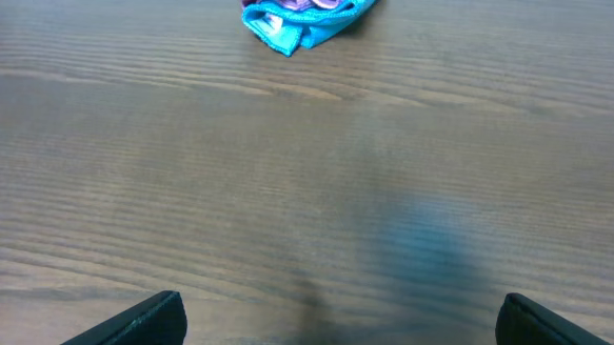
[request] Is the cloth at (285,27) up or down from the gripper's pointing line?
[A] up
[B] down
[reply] A
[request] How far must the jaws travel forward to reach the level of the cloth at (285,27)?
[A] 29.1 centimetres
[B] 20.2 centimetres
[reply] A
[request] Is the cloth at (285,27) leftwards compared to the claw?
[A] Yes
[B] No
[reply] A
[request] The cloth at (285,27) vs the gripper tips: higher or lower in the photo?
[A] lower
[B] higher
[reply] B
